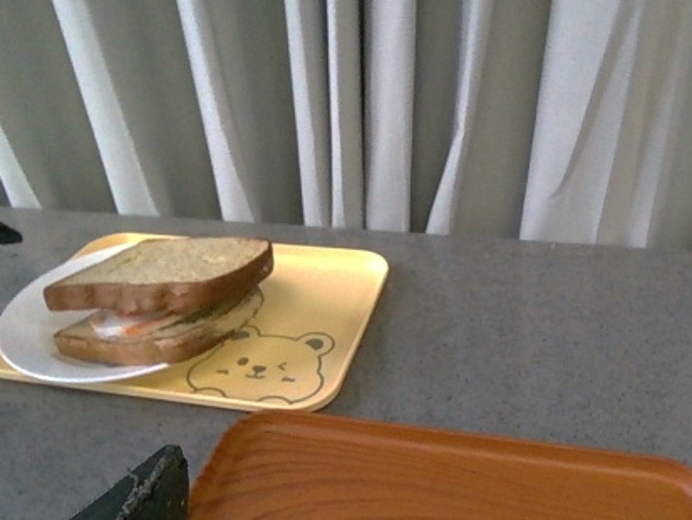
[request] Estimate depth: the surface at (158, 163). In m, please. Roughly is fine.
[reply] Around 0.76 m.
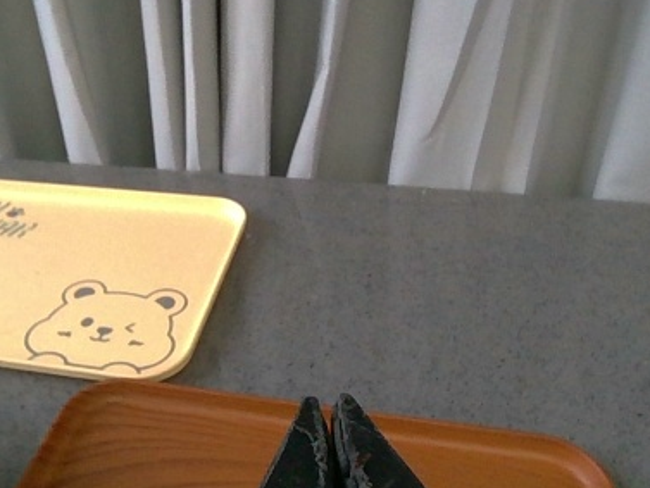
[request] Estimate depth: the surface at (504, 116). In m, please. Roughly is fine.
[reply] Around 0.60 m.
